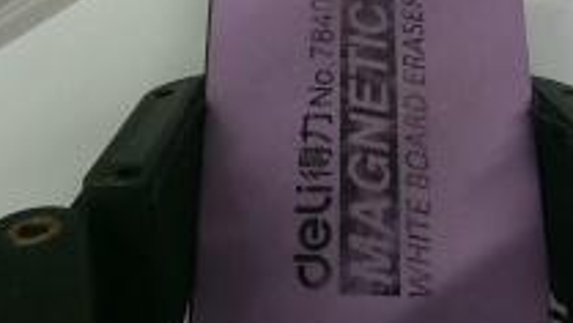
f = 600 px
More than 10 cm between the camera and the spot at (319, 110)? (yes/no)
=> no
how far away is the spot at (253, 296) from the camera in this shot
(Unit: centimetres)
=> 8.0 cm
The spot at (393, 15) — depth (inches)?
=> 3.3 in
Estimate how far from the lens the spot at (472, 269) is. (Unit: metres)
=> 0.078 m
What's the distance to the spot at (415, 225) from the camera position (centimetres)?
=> 7.9 cm
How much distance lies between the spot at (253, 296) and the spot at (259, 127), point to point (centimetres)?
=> 2.3 cm
